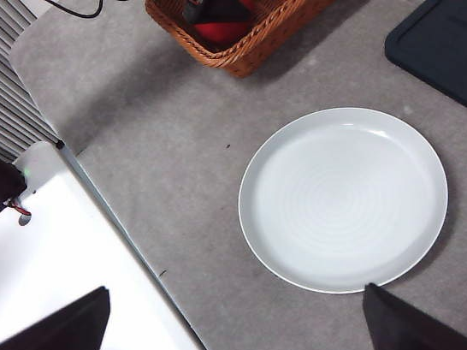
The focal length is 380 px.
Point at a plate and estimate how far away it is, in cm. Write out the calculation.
Location: (343, 198)
Opposite edges: (239, 200), (446, 200)
Span in pixels = 446 - 239 = 207 px
Real span: about 18.6 cm
Distance = focal length * real span / span in pixels = 380 * 18.6 / 207 = 34.1 cm
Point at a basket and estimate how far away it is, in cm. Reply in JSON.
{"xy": [278, 17], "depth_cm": 40.3}
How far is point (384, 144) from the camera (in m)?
0.37
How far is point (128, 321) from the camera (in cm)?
39.8
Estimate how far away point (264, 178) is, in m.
0.40
